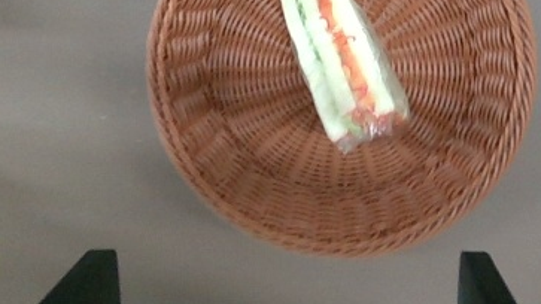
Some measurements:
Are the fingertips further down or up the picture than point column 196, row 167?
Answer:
down
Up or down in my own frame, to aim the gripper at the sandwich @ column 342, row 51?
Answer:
up
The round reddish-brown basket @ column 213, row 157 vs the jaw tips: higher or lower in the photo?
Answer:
higher
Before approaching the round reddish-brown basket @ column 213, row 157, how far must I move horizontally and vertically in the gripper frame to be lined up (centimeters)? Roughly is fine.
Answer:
8 cm left, then 6 cm down
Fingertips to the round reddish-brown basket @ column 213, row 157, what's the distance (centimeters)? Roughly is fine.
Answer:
31 cm
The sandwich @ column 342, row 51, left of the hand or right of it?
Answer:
right
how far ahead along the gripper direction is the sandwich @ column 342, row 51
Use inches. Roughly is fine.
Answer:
9 in
